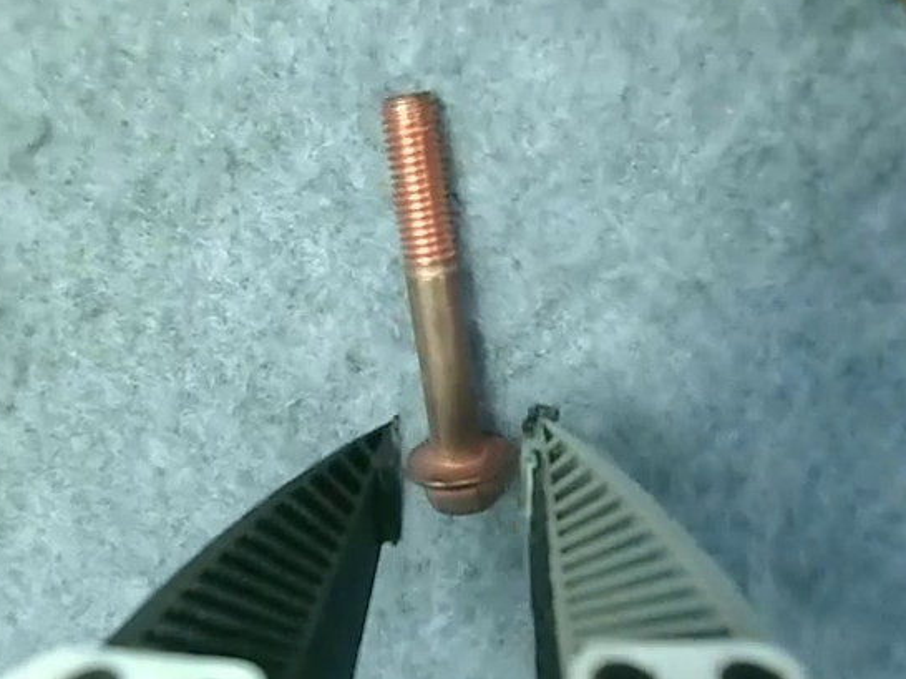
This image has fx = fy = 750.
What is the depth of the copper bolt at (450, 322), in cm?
13.2
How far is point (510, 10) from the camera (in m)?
0.120
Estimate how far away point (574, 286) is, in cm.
13.5
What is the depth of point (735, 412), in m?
0.141
